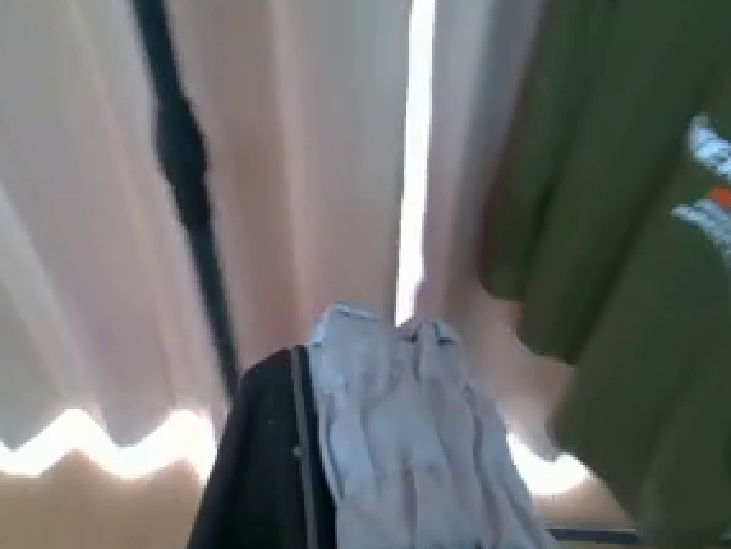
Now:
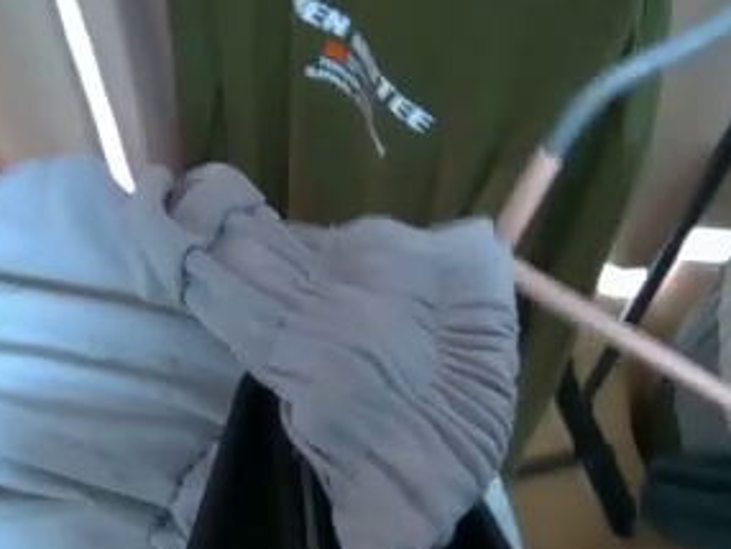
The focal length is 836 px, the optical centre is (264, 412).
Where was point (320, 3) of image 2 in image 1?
[727, 146]
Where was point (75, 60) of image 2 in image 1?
[414, 136]
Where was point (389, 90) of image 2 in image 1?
out of view
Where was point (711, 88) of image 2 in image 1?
out of view
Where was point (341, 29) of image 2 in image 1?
out of view
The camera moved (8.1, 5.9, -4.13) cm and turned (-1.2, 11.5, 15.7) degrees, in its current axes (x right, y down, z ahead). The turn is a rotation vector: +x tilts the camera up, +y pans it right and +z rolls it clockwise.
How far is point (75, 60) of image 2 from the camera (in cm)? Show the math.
Match in image 1: (414, 136)
Lens distortion: small
With the camera's turn undone = (414, 136) rotated by (1.2, -11.5, -15.7) degrees = (165, 111)
Disparity in x = 165 − 75 = 90 px
Pixels from centre = 165 − 264 = -99 px
Depth = (focal length × move right − pixels from centre × move ahead) / disparity = (836 × 8.1 − (-99) × (-4.13)) / 90 = (6771.6 − 408.87) / 90 = 6362.73 / 90 = 70.7 cm
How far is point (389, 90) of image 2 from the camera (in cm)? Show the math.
Match in image 1: out of view, so can't triangulate
Depth by eye ≈ 56.1 cm
